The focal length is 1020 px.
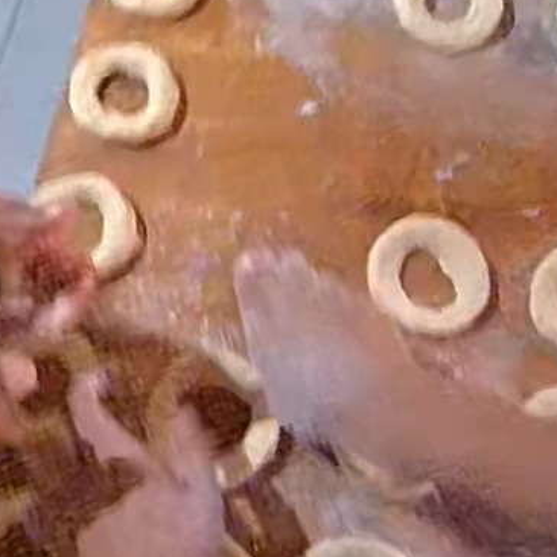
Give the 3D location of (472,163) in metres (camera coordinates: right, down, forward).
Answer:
(0.131, -0.077, 0.682)

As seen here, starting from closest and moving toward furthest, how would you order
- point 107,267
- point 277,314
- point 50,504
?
1. point 50,504
2. point 277,314
3. point 107,267

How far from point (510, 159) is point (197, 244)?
8.60 inches

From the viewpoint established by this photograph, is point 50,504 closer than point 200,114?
Yes

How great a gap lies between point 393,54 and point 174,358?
10.31 inches

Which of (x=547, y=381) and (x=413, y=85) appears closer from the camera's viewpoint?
(x=547, y=381)

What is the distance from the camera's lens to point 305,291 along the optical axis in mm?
609

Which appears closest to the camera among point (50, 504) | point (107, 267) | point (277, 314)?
point (50, 504)

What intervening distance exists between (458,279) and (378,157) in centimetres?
10.2

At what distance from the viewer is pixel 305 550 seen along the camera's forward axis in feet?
1.936

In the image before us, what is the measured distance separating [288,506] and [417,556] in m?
0.081

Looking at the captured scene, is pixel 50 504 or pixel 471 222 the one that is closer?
pixel 50 504

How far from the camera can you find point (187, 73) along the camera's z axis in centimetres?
71.0

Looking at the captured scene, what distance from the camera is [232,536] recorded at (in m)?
0.586

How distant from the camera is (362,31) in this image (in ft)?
2.344

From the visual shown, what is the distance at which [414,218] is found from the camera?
663 millimetres

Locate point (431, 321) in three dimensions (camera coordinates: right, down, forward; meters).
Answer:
(0.096, 0.027, 0.637)

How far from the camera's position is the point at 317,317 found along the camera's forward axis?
0.582 meters

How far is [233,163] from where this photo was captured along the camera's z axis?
0.692m

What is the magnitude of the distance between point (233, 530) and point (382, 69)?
0.329 metres

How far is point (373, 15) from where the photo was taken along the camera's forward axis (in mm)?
718

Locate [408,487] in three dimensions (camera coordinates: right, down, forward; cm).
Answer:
(7.7, 12.4, 59.5)

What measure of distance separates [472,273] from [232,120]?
0.195 metres
